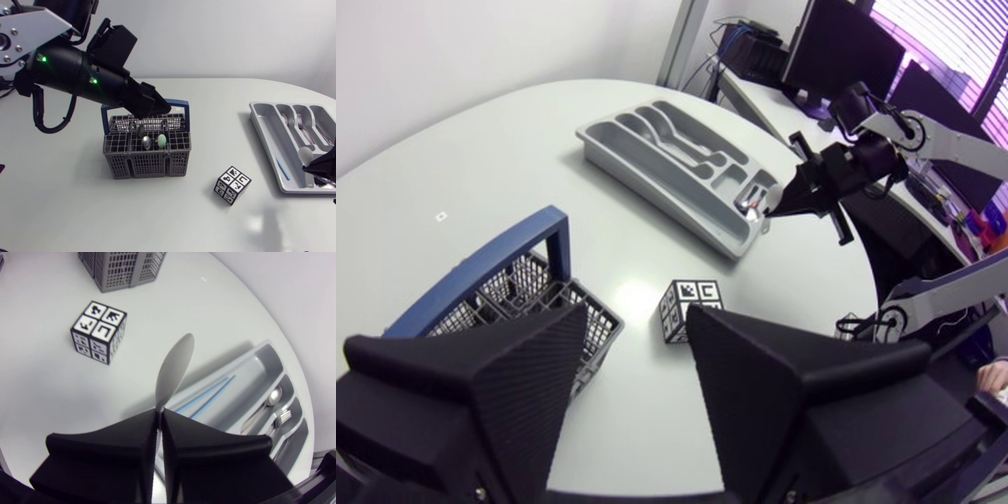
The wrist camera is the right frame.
the spot at pixel [714, 368] range from camera = 8.4 cm
the basket at [503, 287] range from camera = 24.5 cm
the spot at pixel [642, 440] range from camera = 31.0 cm
